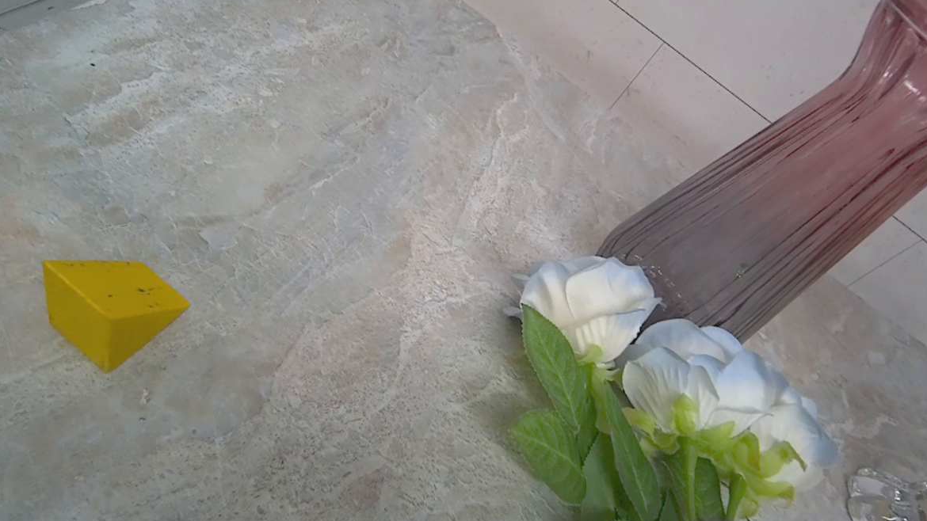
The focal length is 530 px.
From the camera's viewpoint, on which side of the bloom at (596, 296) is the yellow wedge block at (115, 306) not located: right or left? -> Right.
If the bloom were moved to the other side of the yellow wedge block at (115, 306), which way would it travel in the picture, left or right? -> Left.
